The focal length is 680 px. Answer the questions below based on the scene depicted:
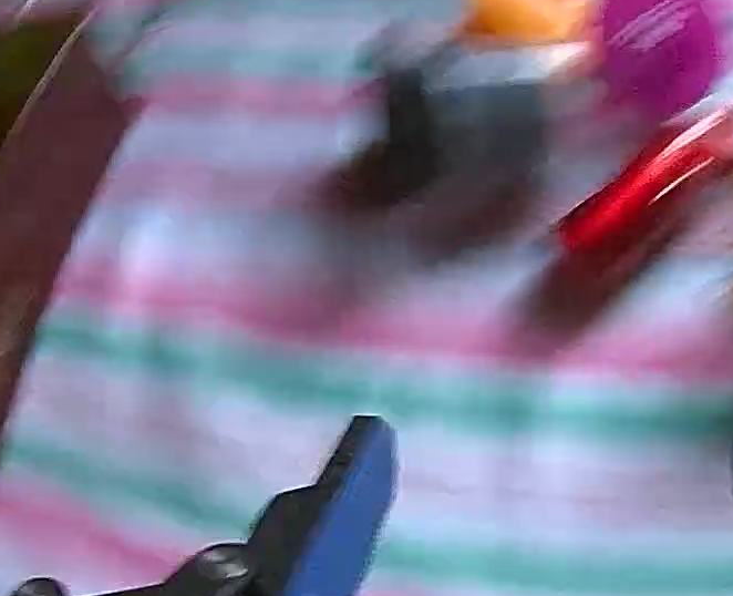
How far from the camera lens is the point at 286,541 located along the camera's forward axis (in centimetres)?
8.9

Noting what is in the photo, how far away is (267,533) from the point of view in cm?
9.1

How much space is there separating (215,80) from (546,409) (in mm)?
203

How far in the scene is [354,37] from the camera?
0.287 metres

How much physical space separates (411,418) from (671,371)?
0.077 metres

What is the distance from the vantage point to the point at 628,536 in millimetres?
163

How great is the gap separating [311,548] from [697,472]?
0.126m

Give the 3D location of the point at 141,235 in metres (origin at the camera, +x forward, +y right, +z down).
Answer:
(0.253, -0.088, -0.022)

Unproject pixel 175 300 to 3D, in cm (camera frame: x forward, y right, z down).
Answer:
(23.4, -6.8, 0.2)

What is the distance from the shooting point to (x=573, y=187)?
0.735ft

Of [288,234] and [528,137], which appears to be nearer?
[528,137]

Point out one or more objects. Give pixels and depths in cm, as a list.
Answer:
- striped bedspread [568, 472]: 17.6 cm
- small metal-looking cylinder [642, 184]: 19.1 cm

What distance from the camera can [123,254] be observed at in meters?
0.250

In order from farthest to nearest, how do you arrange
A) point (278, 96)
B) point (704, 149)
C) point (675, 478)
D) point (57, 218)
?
point (278, 96) > point (57, 218) > point (704, 149) > point (675, 478)

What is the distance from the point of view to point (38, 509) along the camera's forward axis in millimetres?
206

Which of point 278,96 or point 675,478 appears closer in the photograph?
point 675,478

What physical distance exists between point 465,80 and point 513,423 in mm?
103

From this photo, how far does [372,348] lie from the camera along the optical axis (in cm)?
21.0
